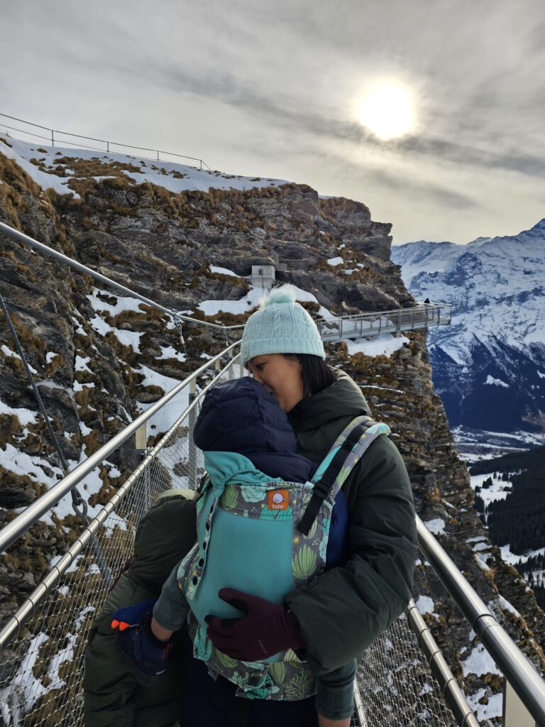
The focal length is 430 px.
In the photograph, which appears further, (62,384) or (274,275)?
(274,275)

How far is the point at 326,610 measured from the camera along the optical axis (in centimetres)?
105

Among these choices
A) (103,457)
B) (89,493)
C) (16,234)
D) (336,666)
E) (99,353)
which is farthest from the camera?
(99,353)

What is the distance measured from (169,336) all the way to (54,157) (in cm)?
1807

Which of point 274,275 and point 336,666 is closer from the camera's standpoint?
point 336,666

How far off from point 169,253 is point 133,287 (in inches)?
144

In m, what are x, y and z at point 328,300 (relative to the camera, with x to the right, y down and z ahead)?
(3.63, -4.04, 27.81)

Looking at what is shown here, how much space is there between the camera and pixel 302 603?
3.45 feet

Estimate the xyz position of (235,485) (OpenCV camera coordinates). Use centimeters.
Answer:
(-10, 33, 116)

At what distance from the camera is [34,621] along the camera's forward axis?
4.57m

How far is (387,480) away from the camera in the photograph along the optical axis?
1187mm

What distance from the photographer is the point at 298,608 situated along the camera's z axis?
104 cm

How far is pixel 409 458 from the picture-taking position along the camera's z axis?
2109 centimetres

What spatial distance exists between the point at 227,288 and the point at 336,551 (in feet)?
74.4

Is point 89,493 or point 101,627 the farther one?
point 89,493

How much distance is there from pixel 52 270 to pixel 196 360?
7.18 metres

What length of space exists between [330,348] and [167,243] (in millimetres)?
10245

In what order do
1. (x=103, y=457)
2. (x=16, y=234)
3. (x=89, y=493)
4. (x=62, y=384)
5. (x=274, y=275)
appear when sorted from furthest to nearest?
(x=274, y=275)
(x=62, y=384)
(x=89, y=493)
(x=16, y=234)
(x=103, y=457)

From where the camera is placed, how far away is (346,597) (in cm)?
107

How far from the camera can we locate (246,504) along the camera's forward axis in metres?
1.14

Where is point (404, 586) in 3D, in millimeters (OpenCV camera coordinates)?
(345, 584, 1133)

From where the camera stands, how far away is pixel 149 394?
46.6ft

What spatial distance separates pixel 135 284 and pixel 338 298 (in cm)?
1312
